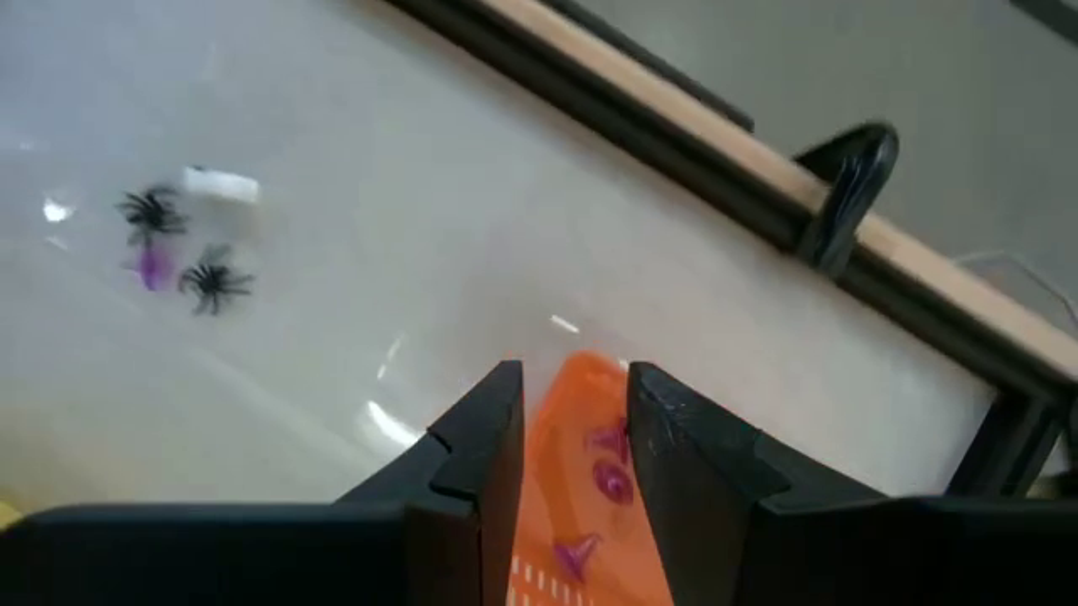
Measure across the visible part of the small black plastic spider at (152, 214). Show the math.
True size ≈ 2.2 cm
Edge pixels: (145, 190), (158, 232)
Apparent size = √((158 − 145)² + (232 − 190)²) = 44 px
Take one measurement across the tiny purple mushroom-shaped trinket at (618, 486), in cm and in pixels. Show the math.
True size ≈ 2.6 cm
Edge pixels: (595, 463), (632, 500)
Apparent size = √((632 − 595)² + (500 − 463)²) = 52 px
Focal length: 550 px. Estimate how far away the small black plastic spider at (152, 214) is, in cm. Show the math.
Depth = focal length × true size / apparent size = 550 × 2.2 / 44 = 27.5 cm
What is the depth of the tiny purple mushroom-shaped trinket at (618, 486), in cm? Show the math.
Depth = focal length × true size / apparent size = 550 × 2.6 / 52 = 27.5 cm
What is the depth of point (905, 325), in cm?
27.8
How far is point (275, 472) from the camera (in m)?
0.263
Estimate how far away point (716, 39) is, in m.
1.130
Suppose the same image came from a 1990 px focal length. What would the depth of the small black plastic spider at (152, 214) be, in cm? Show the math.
Depth = focal length × true size / apparent size = 1990 × 2.2 / 44 = 99.5 cm
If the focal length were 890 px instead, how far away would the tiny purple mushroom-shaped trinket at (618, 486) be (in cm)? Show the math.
Depth = focal length × true size / apparent size = 890 × 2.6 / 52 = 44.5 cm
